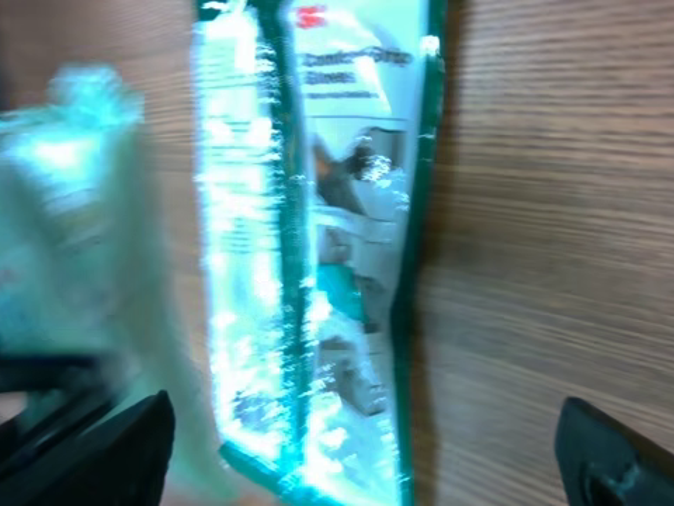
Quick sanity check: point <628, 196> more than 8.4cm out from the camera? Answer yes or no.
yes
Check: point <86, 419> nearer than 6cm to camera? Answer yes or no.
no
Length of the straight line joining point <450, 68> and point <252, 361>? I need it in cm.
18.2cm
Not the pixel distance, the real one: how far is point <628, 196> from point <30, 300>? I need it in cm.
19.0cm
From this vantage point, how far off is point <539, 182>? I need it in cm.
15.3cm
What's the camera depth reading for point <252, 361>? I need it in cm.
25.8cm
